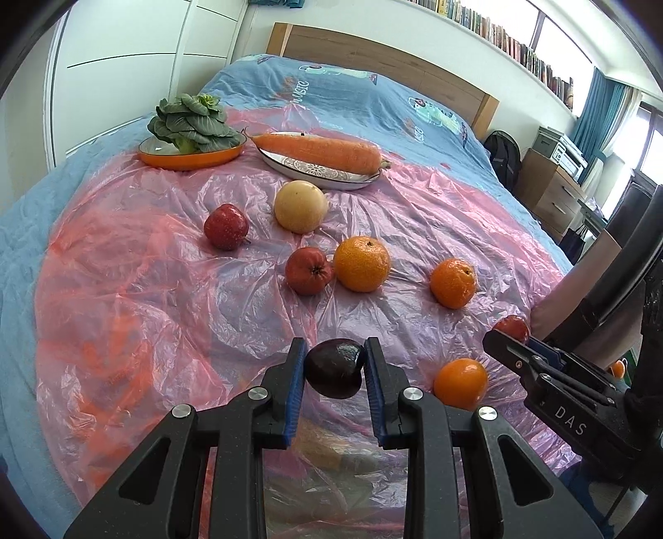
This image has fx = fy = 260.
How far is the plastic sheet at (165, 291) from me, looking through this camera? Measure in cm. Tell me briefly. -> In camera coordinates, the plastic sheet at (165, 291) has a depth of 13.4cm.
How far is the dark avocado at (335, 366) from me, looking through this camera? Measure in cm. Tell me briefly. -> In camera coordinates, the dark avocado at (335, 366) has a depth of 10.5cm.
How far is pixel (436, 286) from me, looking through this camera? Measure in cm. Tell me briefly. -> In camera coordinates, pixel (436, 286) has a depth of 21.3cm.
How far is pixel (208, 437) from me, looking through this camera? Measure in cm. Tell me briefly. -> In camera coordinates, pixel (208, 437) has a depth of 6.4cm.
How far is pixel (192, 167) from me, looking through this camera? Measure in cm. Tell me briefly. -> In camera coordinates, pixel (192, 167) has a depth of 26.4cm.
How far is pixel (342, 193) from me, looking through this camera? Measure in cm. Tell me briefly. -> In camera coordinates, pixel (342, 193) has a depth of 30.1cm.
